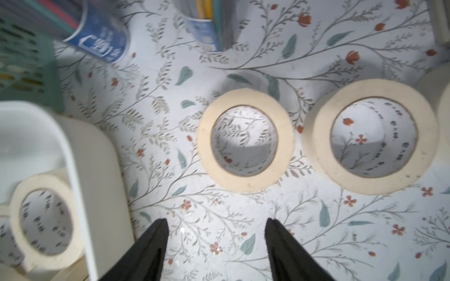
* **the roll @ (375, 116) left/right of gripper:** right
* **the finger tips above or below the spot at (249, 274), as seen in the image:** above
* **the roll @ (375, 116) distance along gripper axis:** 13cm
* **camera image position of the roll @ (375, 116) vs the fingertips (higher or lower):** higher
